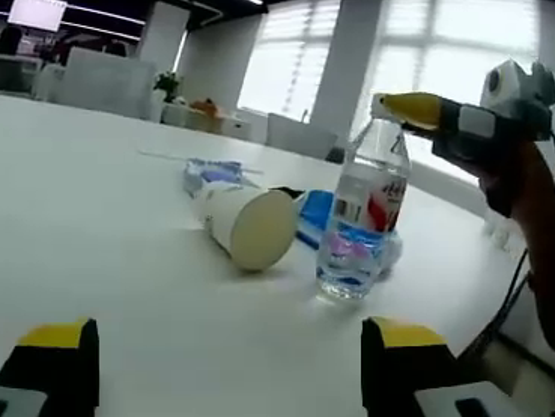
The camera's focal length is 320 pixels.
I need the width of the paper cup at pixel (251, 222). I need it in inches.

3.2 inches.

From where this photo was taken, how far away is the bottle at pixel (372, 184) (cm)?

23.0 centimeters.

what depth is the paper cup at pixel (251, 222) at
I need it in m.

0.261 meters.

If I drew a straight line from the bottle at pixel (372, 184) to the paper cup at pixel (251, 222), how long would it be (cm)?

10.2 centimeters.

